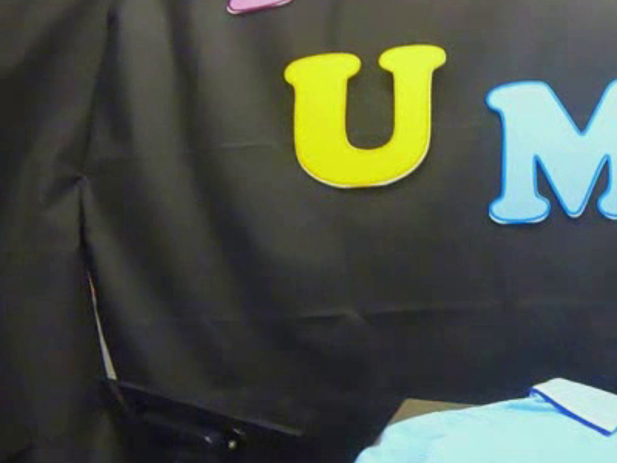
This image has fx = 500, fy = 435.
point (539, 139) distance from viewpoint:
81.4 cm
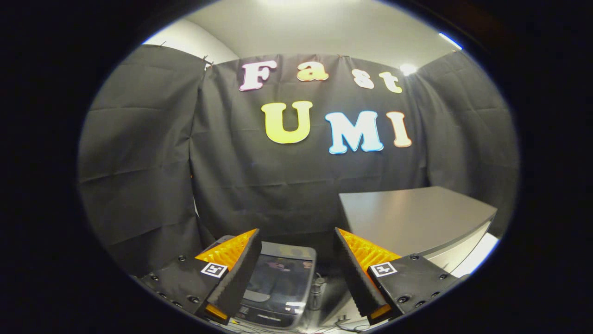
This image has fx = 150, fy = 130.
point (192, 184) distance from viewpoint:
73.8 cm
